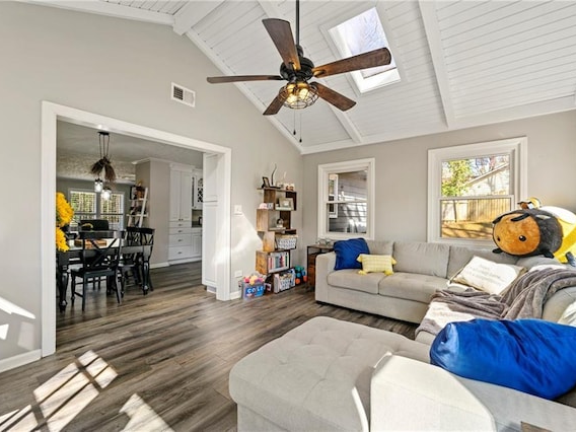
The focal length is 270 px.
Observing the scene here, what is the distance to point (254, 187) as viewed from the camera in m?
4.28

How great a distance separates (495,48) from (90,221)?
8034mm

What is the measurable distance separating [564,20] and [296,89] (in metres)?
2.49

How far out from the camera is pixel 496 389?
91cm

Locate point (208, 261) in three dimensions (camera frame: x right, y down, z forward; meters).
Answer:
(-1.28, 0.72, 4.32)

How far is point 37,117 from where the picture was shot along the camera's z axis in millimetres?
2263

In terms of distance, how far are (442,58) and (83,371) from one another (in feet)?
14.3

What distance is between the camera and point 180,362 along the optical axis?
220 cm

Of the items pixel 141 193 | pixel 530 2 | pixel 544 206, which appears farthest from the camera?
pixel 141 193

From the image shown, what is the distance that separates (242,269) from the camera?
4087 mm

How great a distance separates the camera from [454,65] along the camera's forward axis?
296 cm

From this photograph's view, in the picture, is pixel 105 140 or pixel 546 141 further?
pixel 105 140

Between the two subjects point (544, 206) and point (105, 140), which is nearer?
point (544, 206)

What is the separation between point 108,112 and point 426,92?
3660 millimetres

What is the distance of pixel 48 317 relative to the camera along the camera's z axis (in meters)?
2.31

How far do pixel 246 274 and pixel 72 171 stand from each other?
6965mm

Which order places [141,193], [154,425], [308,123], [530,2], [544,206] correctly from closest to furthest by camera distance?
[154,425] → [530,2] → [544,206] → [308,123] → [141,193]

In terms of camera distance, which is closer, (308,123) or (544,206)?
(544,206)

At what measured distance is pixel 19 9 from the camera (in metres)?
2.20

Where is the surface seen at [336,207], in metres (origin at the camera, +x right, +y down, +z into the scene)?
(0.88, -0.16, 4.96)

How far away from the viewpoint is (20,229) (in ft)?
7.22

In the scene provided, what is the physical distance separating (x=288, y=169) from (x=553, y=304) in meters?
4.00

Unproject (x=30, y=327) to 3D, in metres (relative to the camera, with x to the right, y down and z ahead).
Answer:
(-2.13, 0.92, 2.23)
